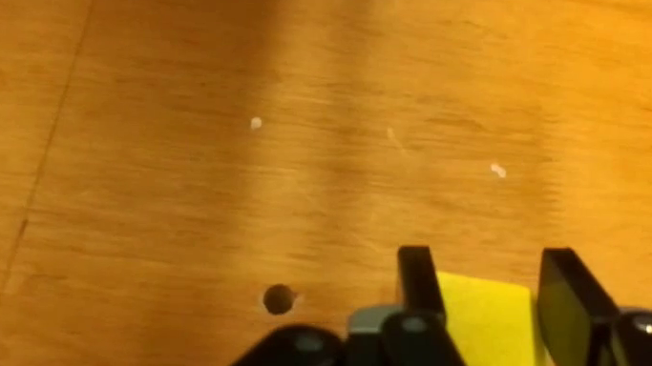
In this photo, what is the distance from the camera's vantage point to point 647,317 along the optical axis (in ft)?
0.408

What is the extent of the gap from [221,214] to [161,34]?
0.085m

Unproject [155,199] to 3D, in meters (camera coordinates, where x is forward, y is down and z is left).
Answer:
(0.243, 0.006, 0.058)

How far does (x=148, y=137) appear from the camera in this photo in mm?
256

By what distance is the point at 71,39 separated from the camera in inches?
11.02

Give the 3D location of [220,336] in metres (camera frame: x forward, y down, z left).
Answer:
(0.217, 0.048, 0.033)

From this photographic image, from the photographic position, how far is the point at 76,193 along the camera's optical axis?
9.59 inches

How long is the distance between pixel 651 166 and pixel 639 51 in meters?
0.056

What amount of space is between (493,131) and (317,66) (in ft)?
0.236

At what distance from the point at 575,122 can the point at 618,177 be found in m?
0.027

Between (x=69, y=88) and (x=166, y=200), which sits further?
(x=69, y=88)

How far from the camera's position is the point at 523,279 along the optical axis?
22.8 centimetres

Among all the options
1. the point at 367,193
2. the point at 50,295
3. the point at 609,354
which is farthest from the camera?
the point at 367,193

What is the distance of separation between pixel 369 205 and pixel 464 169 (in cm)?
3.8

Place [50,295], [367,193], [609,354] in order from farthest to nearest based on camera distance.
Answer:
[367,193], [50,295], [609,354]

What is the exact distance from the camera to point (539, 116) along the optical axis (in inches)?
10.39

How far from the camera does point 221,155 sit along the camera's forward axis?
25.3 cm

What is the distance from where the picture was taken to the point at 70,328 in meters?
0.218

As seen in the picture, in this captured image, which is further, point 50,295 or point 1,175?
point 1,175

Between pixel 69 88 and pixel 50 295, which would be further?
pixel 69 88

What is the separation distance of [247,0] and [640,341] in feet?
0.721

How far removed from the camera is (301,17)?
28.8 cm

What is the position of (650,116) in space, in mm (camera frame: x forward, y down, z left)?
(265, -26, -125)
